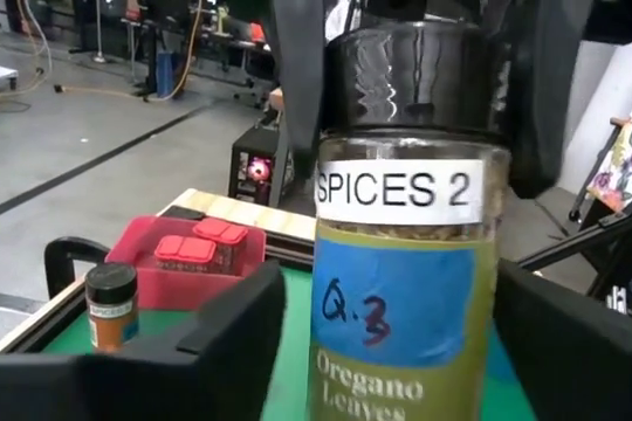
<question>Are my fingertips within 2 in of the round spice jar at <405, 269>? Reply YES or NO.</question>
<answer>YES.</answer>
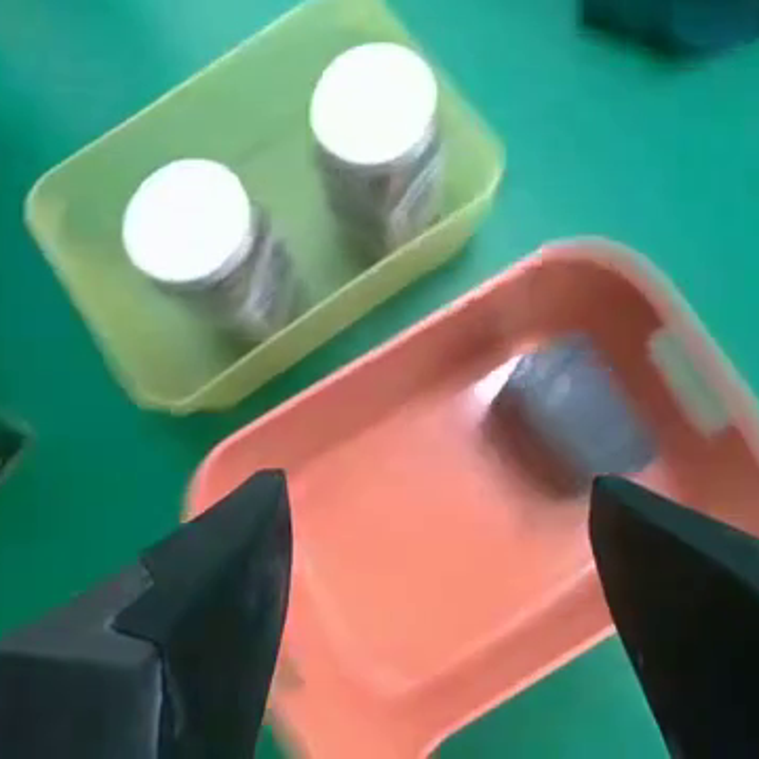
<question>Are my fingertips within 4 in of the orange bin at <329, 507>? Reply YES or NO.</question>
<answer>NO.</answer>
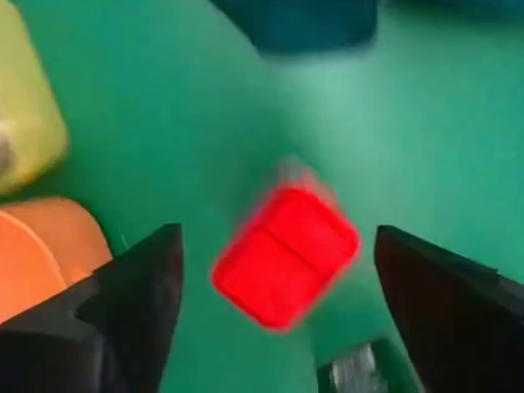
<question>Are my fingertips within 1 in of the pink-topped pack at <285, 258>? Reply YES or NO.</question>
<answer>NO.</answer>
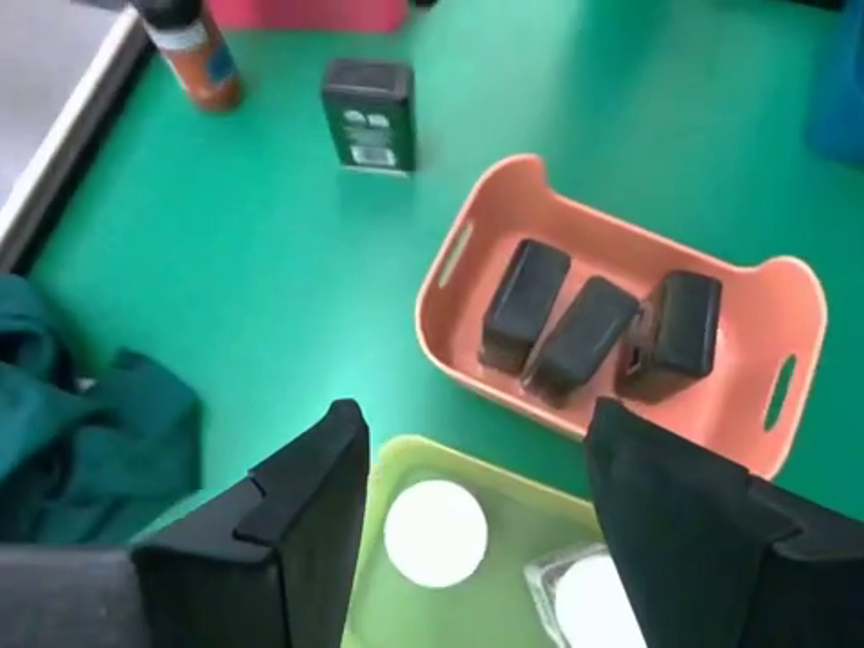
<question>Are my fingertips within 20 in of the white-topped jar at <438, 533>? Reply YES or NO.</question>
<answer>YES.</answer>
